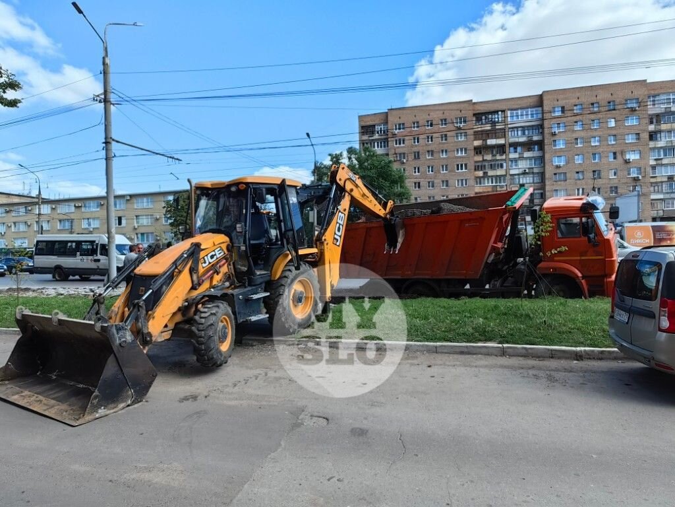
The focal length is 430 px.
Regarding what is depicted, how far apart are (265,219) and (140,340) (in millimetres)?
3146

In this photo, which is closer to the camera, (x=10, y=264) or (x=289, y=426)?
(x=289, y=426)

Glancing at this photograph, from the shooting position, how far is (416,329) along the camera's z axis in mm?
7996

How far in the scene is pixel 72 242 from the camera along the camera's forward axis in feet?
87.4

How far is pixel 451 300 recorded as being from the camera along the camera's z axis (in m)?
10.5

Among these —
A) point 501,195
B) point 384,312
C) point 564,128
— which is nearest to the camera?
point 384,312

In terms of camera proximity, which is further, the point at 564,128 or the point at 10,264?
the point at 564,128

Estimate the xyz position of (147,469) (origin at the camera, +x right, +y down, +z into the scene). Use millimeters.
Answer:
(-1583, 1797, 3611)

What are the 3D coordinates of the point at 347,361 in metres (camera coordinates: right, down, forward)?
(0.15, 1.73, 6.95)

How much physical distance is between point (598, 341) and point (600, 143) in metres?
67.7

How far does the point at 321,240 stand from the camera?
353 inches

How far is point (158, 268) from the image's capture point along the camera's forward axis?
19.7 feet

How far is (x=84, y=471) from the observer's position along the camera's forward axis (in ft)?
11.8

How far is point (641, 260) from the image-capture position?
550cm

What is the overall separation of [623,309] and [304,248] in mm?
5266

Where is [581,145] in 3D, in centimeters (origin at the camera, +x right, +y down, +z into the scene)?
(3582, -1581, 6362)

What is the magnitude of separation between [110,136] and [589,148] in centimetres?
6686

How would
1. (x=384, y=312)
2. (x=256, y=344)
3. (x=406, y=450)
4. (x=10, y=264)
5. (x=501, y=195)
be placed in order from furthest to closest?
1. (x=10, y=264)
2. (x=501, y=195)
3. (x=384, y=312)
4. (x=256, y=344)
5. (x=406, y=450)

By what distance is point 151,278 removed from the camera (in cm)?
598

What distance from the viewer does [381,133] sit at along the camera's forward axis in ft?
237

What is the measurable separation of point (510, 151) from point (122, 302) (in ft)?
234

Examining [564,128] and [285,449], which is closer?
[285,449]

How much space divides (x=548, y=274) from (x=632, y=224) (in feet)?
61.3
